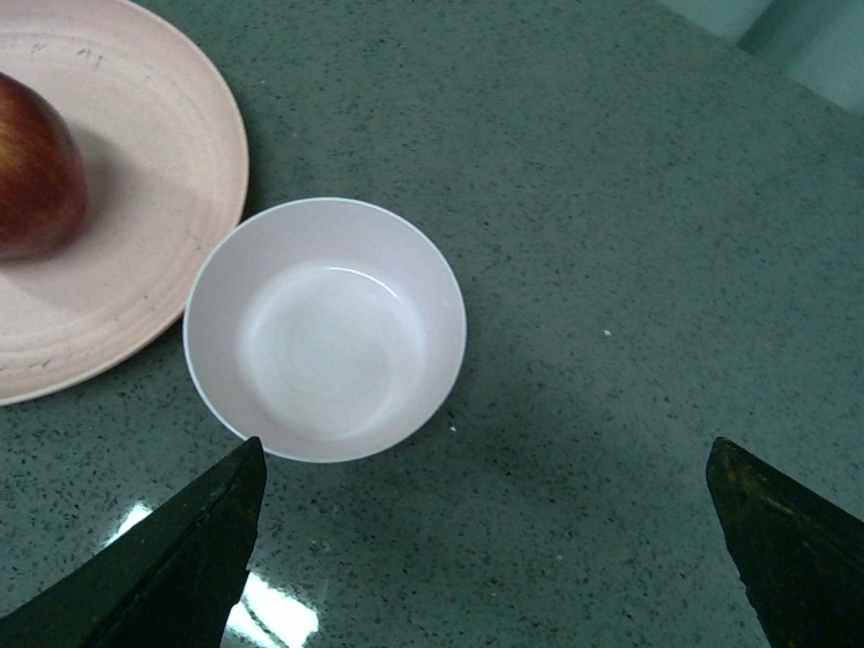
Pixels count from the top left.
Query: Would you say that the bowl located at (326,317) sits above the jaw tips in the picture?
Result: yes
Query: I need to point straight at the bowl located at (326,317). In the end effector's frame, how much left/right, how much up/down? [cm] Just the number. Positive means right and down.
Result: -6, 6
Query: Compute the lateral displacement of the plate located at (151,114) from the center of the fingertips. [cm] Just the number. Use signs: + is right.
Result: -16
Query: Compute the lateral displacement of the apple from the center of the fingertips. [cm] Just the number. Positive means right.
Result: -17
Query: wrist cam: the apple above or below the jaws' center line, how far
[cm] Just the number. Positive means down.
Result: -1
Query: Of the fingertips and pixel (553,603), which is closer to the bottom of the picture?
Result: pixel (553,603)
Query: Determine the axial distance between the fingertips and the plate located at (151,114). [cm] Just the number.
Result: 23
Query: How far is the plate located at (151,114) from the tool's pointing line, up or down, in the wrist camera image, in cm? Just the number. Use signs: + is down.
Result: -3
